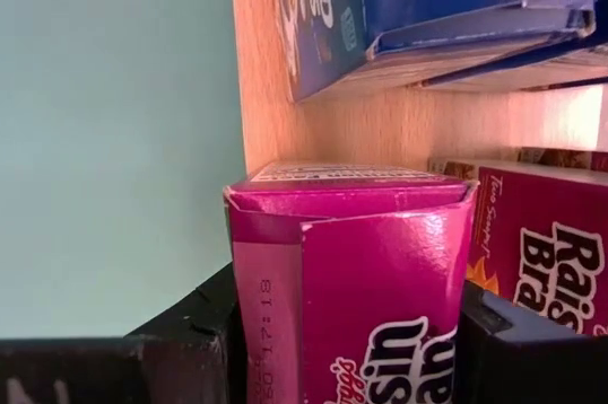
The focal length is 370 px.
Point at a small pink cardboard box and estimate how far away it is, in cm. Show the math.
Pixel: (355, 287)
Opposite edges: (236, 285), (462, 285)
Span in the image = 462 − 236 = 226 px
True span ≈ 3.9 cm
Distance from the camera = focal length × true span / span in the image = 370 × 3.9 / 226 = 6.4 cm
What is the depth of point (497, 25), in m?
0.07
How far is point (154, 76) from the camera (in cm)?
23.1
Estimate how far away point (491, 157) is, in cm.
19.3
